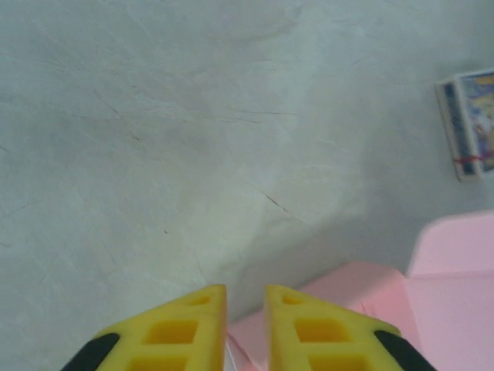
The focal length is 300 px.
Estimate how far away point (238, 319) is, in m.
0.184
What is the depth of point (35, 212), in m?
0.151
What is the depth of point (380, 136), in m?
0.233
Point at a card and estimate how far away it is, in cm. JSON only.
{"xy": [471, 124], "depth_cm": 24.4}
